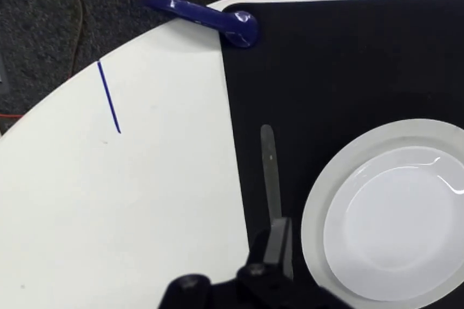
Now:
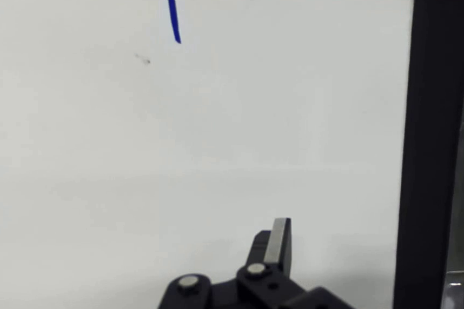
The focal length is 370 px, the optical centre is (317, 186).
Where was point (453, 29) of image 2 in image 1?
[250, 115]
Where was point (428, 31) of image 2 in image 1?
[238, 117]
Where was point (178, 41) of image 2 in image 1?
[119, 132]
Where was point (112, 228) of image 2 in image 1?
[96, 219]
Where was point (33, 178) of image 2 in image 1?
[54, 199]
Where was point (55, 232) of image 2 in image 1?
[67, 223]
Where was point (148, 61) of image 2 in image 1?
[106, 142]
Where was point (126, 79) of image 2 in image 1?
[95, 150]
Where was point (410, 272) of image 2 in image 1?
[252, 228]
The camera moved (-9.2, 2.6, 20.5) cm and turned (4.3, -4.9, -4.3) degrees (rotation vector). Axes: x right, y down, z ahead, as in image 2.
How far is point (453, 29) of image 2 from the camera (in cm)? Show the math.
In image 1: (250, 115)
Lens distortion: small
Without the rotation = (250, 115) rotated by (-4.3, 4.9, 4.3) degrees = (287, 141)
Shift in x = 287 − 453 = -166 px
Pixels from centre = 287 − 317 = -30 px
Depth = (focal length × move right − pixels from centre × move ahead) ÷ shift = (370 × (-9.2) − (-30) × 20.5) ÷ (-166) = (-3404 − (-615)) ÷ (-166) = -2789 ÷ (-166) = 16.8 cm
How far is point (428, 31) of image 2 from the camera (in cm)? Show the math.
In image 1: (238, 117)
Lens distortion: small
Without the rotation = (238, 117) rotated by (-4.3, 4.9, 4.3) degrees = (275, 142)
Shift in x = 275 − 428 = -153 px
Pixels from centre = 275 − 317 = -42 px
Depth = (focal length × move right − pixels from centre × move ahead) ÷ shift = (370 × (-9.2) − (-42) × 20.5) ÷ (-153) = (-3404 − (-861)) ÷ (-153) = -2543 ÷ (-153) = 16.6 cm
